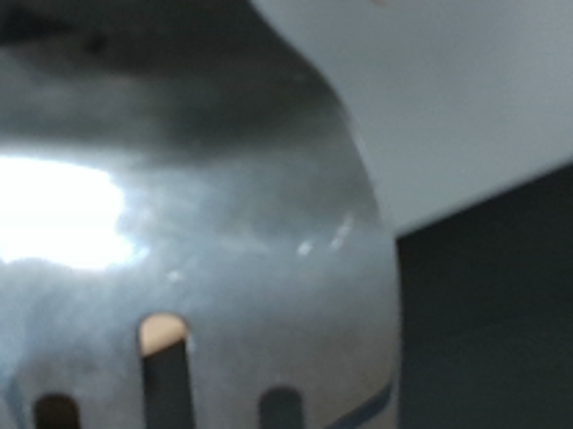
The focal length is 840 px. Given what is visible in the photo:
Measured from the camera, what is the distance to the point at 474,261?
1.346 feet

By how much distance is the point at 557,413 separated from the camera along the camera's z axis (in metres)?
0.352

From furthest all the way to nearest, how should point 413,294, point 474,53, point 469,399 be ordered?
point 413,294, point 469,399, point 474,53

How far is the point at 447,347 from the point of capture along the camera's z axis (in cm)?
39.3

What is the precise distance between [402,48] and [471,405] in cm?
21.7

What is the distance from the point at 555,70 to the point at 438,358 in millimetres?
209

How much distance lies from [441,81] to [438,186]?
3.9 centimetres

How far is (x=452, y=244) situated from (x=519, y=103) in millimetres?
209

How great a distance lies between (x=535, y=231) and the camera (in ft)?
1.329

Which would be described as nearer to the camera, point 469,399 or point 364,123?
point 364,123

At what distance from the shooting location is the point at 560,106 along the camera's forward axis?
8.61 inches

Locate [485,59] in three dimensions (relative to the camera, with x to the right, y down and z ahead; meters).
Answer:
(0.048, -0.038, 0.204)

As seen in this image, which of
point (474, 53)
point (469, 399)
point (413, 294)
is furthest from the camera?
point (413, 294)

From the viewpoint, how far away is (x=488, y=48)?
0.201m

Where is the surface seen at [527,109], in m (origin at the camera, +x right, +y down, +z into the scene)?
(0.062, -0.027, 0.218)

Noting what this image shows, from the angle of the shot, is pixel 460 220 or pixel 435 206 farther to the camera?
pixel 460 220

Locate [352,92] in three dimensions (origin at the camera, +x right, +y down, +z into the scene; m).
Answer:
(0.016, -0.030, 0.208)

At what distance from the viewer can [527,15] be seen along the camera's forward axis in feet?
0.640

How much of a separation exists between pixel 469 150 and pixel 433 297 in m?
0.192

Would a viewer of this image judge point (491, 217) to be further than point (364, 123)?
Yes

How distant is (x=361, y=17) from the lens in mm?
191

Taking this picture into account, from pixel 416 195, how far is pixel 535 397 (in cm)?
16.2

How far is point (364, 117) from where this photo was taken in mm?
214
